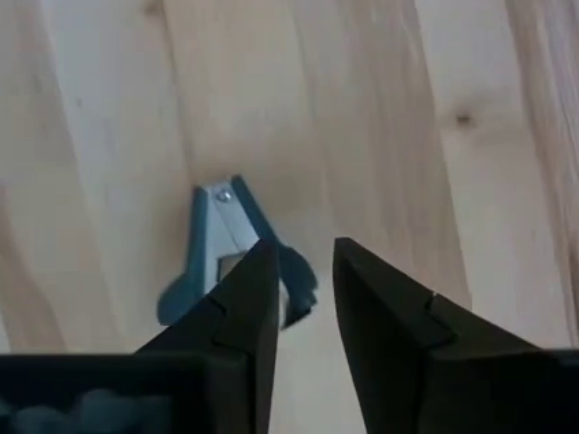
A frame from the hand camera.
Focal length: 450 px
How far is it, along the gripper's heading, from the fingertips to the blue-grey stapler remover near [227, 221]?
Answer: The remaining forward travel before the fingers are even with the blue-grey stapler remover near [227, 221] is 1.5 in.
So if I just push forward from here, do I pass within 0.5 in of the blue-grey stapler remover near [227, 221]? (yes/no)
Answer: no
